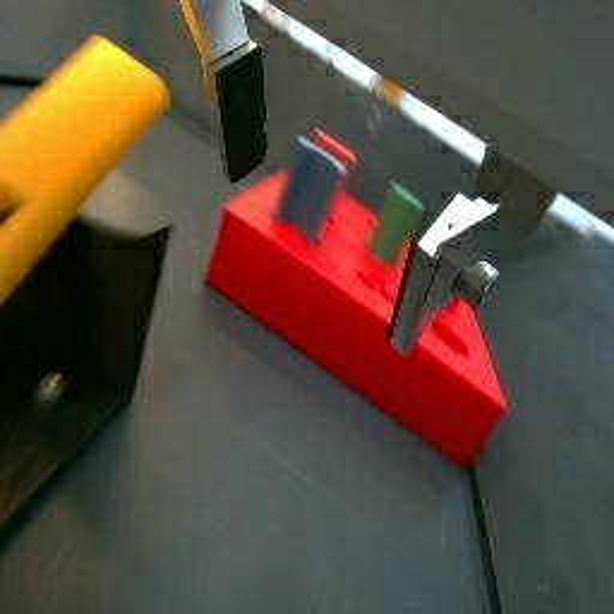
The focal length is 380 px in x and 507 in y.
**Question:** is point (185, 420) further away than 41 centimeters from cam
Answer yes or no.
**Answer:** no

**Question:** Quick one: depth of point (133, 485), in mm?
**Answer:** 160 millimeters

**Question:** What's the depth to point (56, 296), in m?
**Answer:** 0.176 meters

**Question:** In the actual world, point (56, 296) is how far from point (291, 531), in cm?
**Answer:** 14.0 centimeters

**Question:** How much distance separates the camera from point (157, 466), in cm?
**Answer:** 17.1 centimeters

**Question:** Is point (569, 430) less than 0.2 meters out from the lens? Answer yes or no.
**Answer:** no

